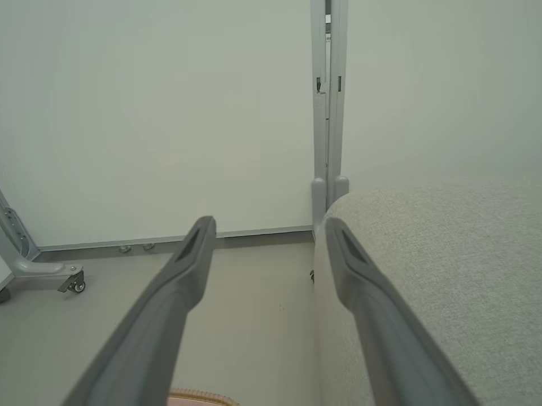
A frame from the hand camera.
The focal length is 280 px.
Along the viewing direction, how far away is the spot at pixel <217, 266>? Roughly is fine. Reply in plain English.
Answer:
It's about 84 cm away.
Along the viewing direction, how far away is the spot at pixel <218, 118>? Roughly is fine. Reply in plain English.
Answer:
It's about 71 cm away.
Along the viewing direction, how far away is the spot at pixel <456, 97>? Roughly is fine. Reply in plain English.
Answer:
It's about 69 cm away.
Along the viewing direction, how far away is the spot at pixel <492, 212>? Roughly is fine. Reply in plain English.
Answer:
It's about 35 cm away.
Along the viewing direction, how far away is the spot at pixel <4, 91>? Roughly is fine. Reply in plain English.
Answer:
It's about 65 cm away.
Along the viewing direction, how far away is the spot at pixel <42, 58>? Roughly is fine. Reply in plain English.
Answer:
It's about 62 cm away.
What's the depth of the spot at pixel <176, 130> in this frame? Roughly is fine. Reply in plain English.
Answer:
72 cm or so.
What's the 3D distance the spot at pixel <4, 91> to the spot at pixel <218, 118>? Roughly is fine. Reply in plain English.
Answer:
It's about 55 cm.
